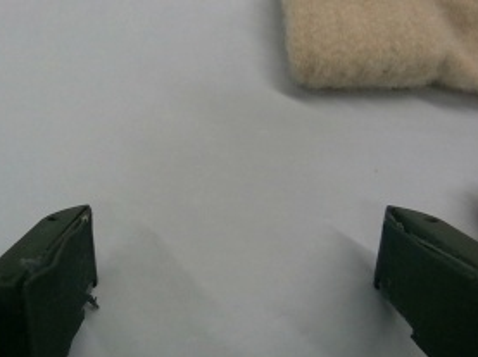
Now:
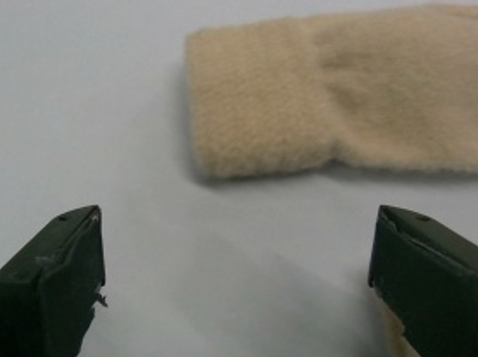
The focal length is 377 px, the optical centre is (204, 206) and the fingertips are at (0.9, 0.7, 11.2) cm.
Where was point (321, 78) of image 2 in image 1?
out of view
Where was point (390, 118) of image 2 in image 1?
out of view
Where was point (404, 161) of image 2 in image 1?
out of view
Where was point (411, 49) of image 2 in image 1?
out of view
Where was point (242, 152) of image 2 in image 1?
[346, 56]
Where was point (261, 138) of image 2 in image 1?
[367, 43]
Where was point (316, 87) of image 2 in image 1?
[425, 1]
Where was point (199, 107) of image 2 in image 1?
[298, 10]
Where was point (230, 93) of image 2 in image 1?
[332, 1]
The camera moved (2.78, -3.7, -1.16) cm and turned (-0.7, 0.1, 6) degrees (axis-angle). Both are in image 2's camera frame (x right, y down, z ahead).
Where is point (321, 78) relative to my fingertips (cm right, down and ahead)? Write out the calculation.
Same point in image 1: out of view, so can't triangulate
Depth ≈ 14.5 cm
Right of the camera = (x - centre x) * depth / focal length = (321 - 204) * 14.5 / 377 = 4.5 cm
Down from the camera = (y - centre y) * depth / focal length = (78 - 206) * 14.5 / 377 = -4.9 cm
Offset = (right, down, depth) - fingertips = (4.5, -4.9, 14.5) - (0.9, 0.7, 11.2) = (3.6, -5.6, 3.3) cm
Between the fingers? no
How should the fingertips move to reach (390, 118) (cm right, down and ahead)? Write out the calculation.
Same point in image 1: out of view, so can't triangulate
Depth ≈ 14.0 cm
Right of the camera = (x - centre x) * depth / focal length = (390 - 204) * 14.0 / 377 = 6.9 cm
Down from the camera = (y - centre y) * depth / focal length = (118 - 206) * 14.0 / 377 = -3.3 cm
Offset = (right, down, depth) - fingertips = (6.9, -3.3, 14.0) - (0.9, 0.7, 11.2) = (6.0, -4.0, 2.8) cm
Between the fingers? no
